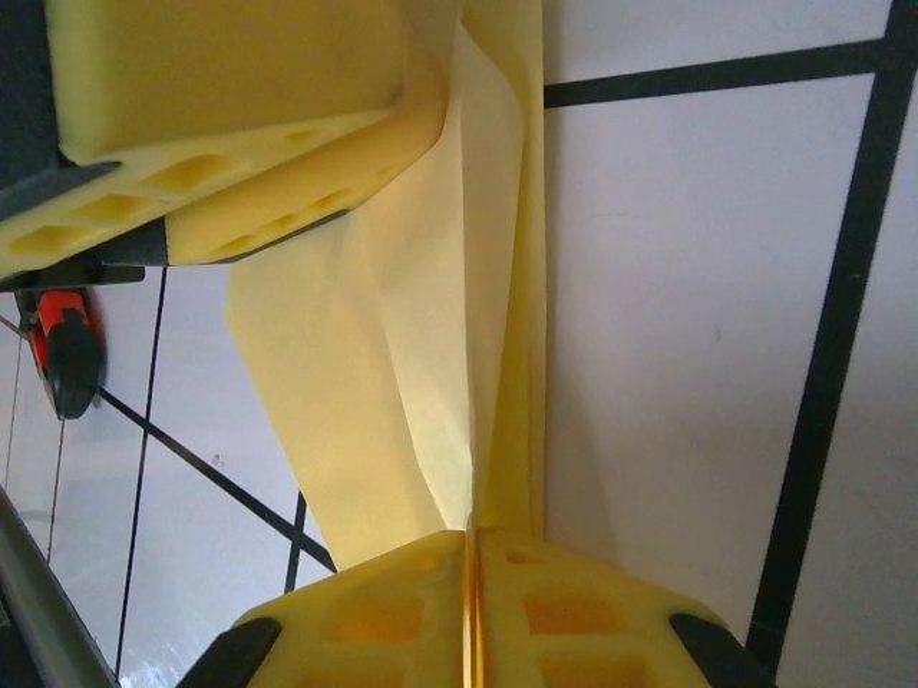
How much lateral travel brings the tool tip in line with the paper plane at (416,330)? Tell me briefly. 0.4 inches left, approximately.
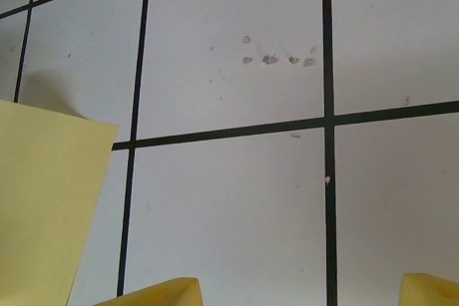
How much lateral travel brings the tool tip in line with the paper at (31,197)? Tell me briefly. 5.5 inches left, approximately.
